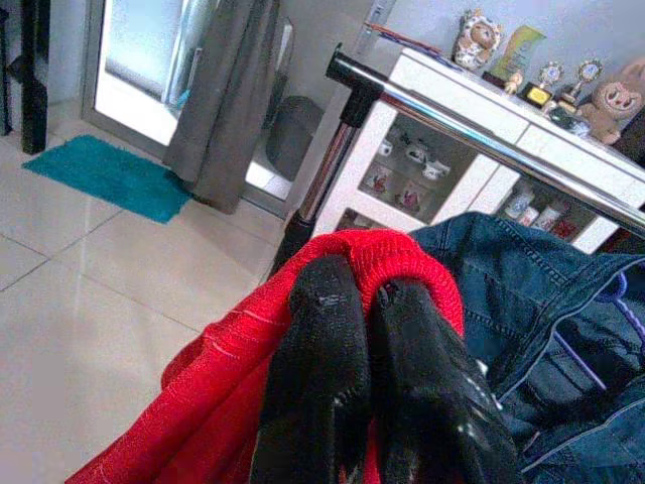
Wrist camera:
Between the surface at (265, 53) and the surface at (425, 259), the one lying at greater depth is the surface at (265, 53).
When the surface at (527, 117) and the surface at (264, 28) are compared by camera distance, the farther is the surface at (264, 28).
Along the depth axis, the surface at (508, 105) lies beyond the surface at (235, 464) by 0.872 meters.
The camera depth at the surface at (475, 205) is 1.100 meters.
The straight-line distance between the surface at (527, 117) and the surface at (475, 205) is 0.252 meters.
